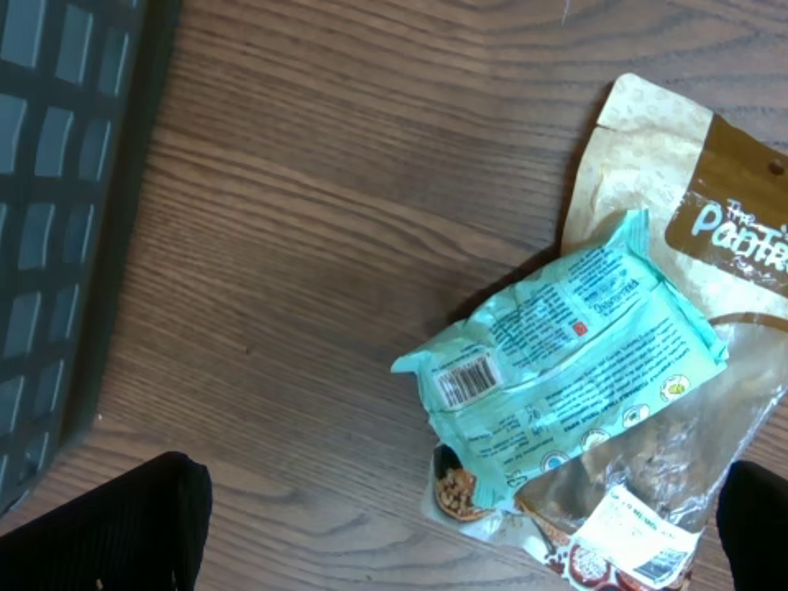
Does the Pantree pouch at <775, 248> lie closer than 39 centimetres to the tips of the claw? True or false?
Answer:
True.
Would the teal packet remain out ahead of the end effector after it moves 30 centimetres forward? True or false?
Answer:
False.
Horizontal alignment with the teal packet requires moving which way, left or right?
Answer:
Right.
